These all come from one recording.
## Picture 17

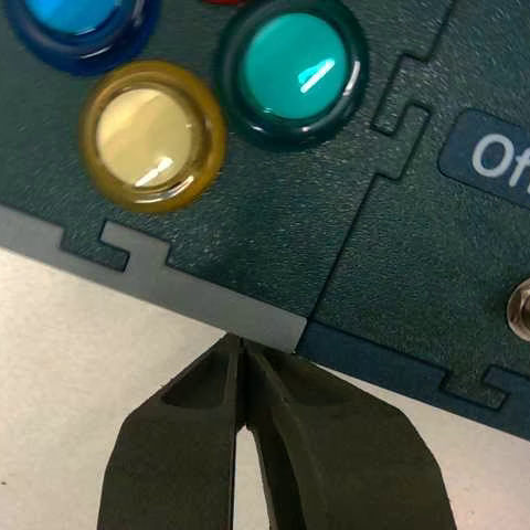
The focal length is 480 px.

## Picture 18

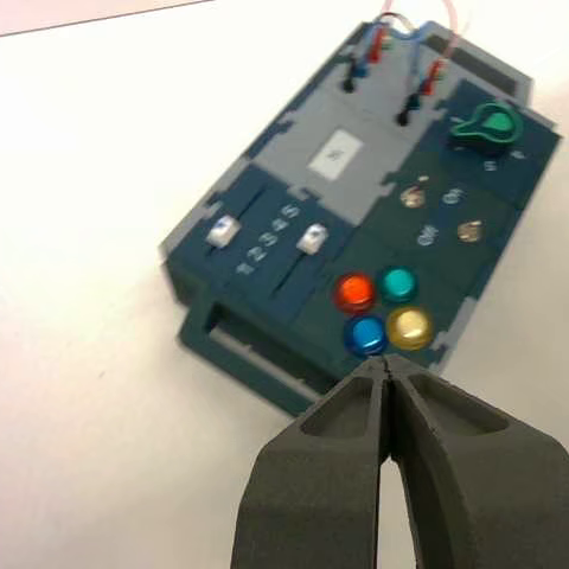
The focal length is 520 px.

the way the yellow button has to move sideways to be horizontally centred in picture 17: right.
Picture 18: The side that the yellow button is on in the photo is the right.
